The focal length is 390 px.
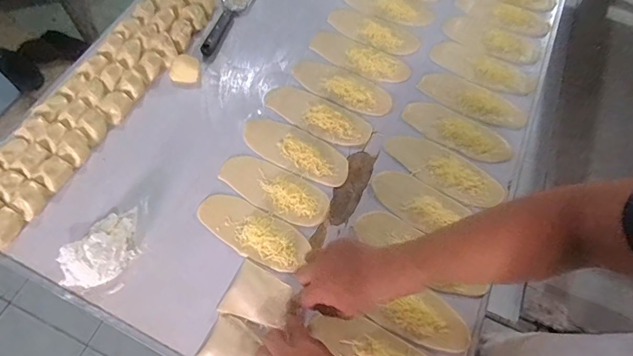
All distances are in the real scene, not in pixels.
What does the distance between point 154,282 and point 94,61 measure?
400mm

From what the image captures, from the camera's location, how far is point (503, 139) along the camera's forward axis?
662 mm

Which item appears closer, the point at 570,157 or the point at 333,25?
the point at 333,25

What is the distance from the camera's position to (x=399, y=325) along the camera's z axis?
21.26 inches

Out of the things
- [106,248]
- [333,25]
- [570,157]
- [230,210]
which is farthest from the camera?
[570,157]

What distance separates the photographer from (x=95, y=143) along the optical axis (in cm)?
62.2

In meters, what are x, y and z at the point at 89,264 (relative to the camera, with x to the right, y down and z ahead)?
(-0.306, 0.116, 0.519)

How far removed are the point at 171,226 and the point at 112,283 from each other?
110 millimetres

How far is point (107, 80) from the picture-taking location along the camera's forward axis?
2.152ft

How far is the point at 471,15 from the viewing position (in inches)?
30.48

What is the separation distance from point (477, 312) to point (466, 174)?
0.208 meters

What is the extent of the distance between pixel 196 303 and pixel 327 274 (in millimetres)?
197

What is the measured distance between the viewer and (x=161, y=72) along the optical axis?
68.5 cm

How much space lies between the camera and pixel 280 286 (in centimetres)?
55.0

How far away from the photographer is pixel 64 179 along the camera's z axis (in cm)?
59.4

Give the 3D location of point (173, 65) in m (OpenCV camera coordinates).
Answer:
(-0.260, -0.205, 0.686)

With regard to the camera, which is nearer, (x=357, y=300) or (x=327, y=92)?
(x=357, y=300)

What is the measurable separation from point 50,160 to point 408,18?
2.249 ft

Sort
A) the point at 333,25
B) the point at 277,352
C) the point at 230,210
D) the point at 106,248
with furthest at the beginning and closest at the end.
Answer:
the point at 333,25 > the point at 230,210 > the point at 106,248 > the point at 277,352

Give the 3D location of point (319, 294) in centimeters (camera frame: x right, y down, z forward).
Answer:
(0.4, 14.1, 47.8)

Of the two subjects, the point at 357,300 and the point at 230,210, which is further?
the point at 230,210

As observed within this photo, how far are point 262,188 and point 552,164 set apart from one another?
4.290ft

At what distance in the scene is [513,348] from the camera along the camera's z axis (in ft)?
1.538
